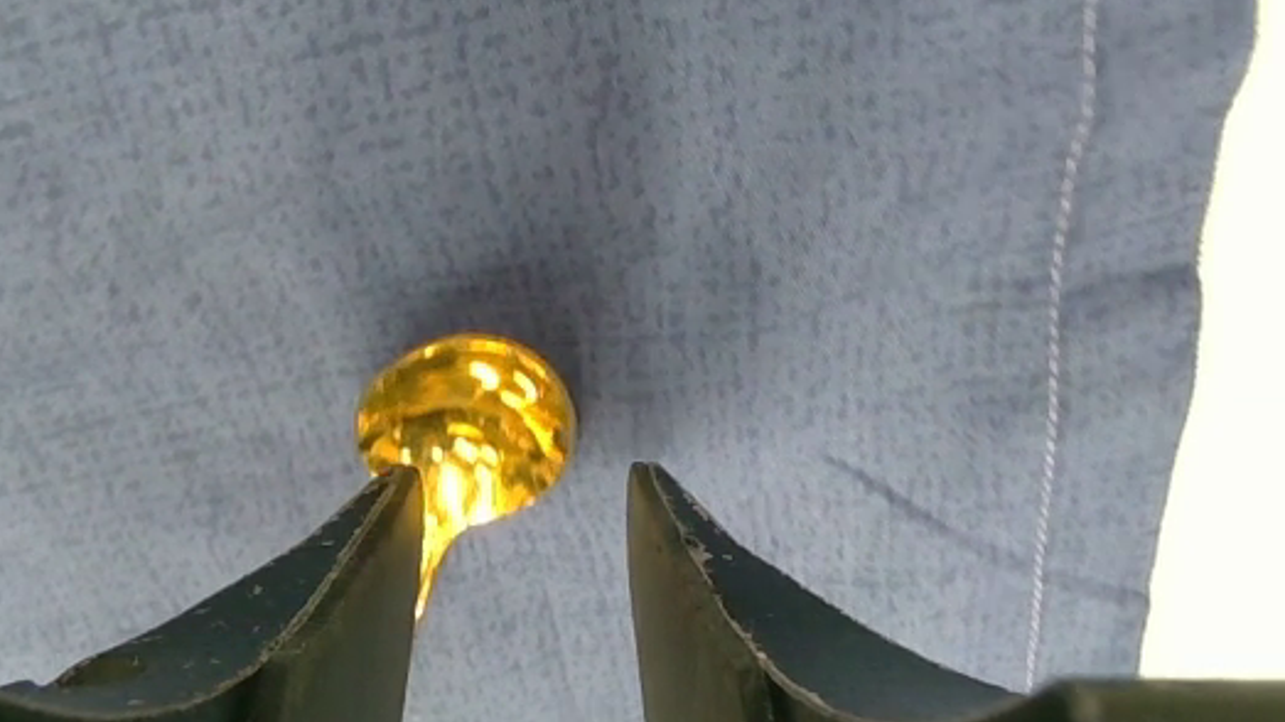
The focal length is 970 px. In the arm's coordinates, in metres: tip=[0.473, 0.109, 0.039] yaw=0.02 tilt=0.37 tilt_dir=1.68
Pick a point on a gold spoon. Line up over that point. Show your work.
Gold spoon: at (472, 411)
Where the gripper would land: (521, 477)
Offset right in the picture ≈ -0.007 m
Offset up in the picture ≈ 0.012 m
Picture right, in the arm's axes = (cos(yaw), sin(yaw)) = (cos(0.02), sin(0.02)) = (1.000, 0.020)
Picture up, in the arm's axes = (-sin(yaw), cos(yaw)) = (-0.020, 1.000)
Move = offset right × picture right + offset up × picture up = -0.007 × (1.000, 0.020) + 0.012 × (-0.020, 1.000) = (-0.007, 0.012) m
Target = tip + move = (0.473, 0.109) + (-0.007, 0.012) = (0.466, 0.121) m
Distance to move = √((-0.007)² + 0.012²) = 0.014 m
Already lined up (within 0.02 m)? 0.014 < 0.02, so yes
